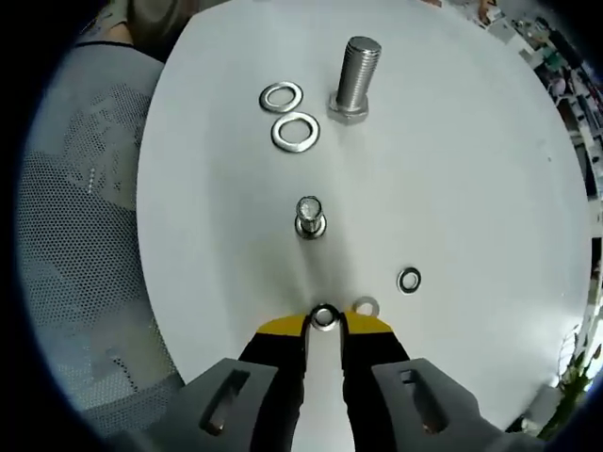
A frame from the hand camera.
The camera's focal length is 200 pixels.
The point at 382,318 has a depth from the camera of 12.5 cm.
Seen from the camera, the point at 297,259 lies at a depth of 12.7 cm.
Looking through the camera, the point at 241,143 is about 13.4 cm away.
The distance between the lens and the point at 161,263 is 12.3 cm.
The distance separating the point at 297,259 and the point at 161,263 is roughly 11.3 cm.
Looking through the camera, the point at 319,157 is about 13.4 cm away.
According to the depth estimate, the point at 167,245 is 12.5 cm from the camera.
